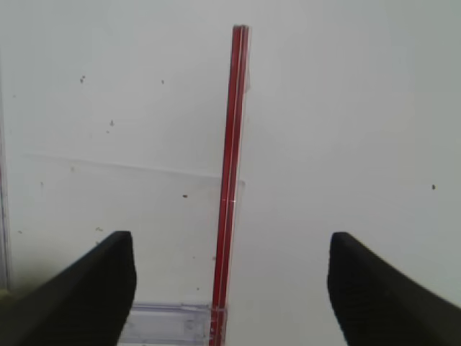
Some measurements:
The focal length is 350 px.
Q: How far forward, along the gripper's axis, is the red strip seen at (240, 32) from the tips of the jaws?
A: 15.1 centimetres
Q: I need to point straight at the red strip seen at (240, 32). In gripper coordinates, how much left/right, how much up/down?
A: 0.7 centimetres right, then 6.8 centimetres up
